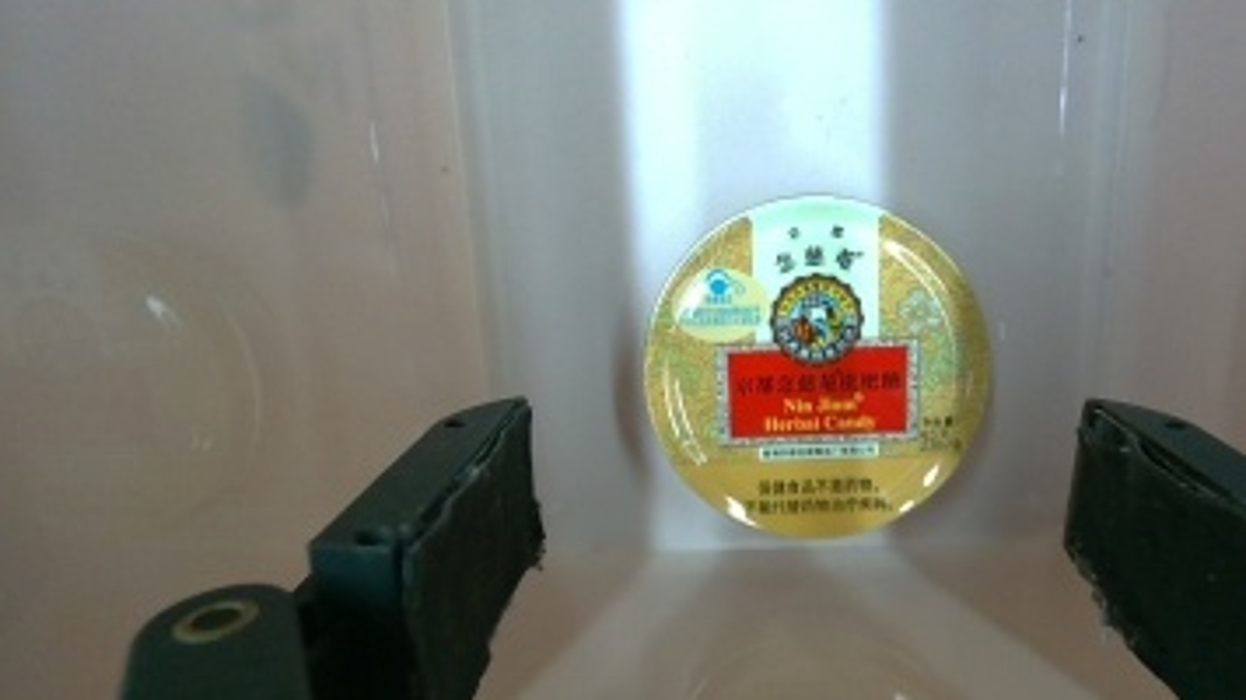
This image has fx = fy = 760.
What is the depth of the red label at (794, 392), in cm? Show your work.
True size ≈ 3.7 cm
Edges: (722, 395), (908, 389)
Size in the image = √((908 − 722)² + (395 − 389)²) = 186 px
Distance from the camera = focal length × true size ÷ size in the image = 760 × 3.7 ÷ 186 = 15.1 cm
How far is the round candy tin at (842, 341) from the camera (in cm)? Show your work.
True size ≈ 6.7 cm
Edges: (695, 489), (935, 249)
Size in the image = √((935 − 695)² + (489 − 249)²) = 339 px
Distance from the camera = focal length × true size ÷ size in the image = 760 × 6.7 ÷ 339 = 15.0 cm
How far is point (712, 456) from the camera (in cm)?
15.5
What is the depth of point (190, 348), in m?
0.174
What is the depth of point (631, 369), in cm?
17.5
